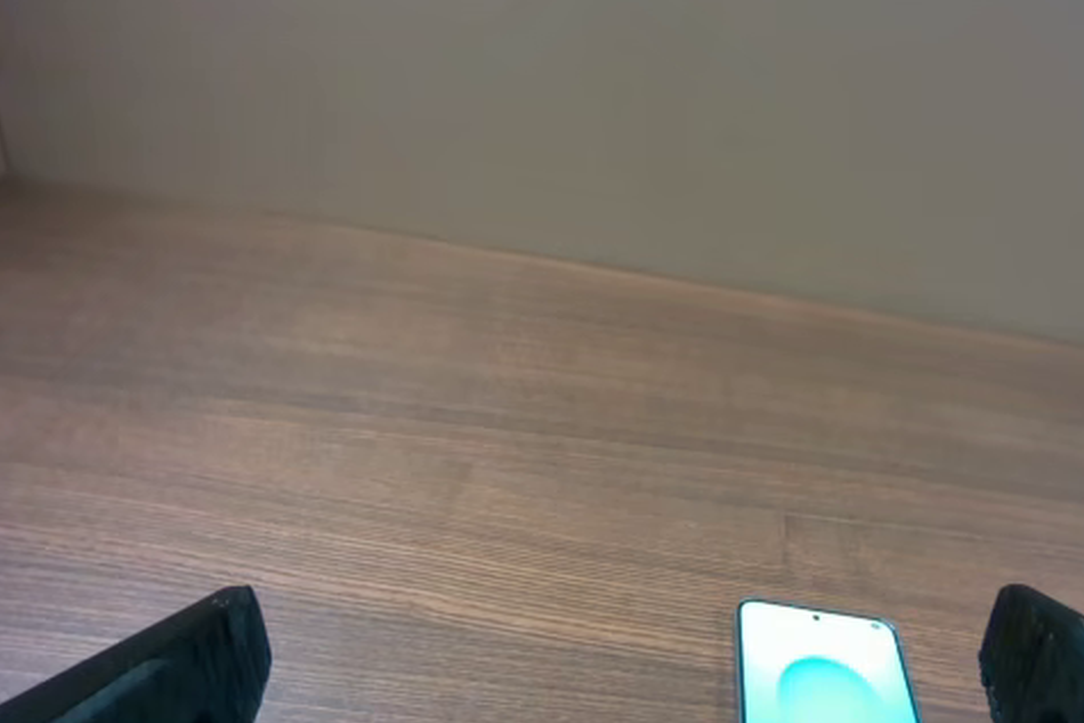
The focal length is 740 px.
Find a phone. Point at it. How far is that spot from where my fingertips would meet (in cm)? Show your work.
Where the fingertips would meet: at (624, 625), depth ≈ 9.5 cm
Phone: at (829, 712), depth ≈ 27.8 cm
Forward = object depth - fingertip depth = 27.8 - 9.5 = 18.3 cm
Right of the fingertips ≈ 7.6 cm
Down from the fingertips ≈ 9.8 cm
Straight-line distance = √(forward² + right² + down²) = √(18.3² + 7.6² + 9.8²) = 22.1 cm
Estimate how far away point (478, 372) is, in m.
0.458
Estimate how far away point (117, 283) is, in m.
0.484
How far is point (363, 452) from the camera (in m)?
0.377
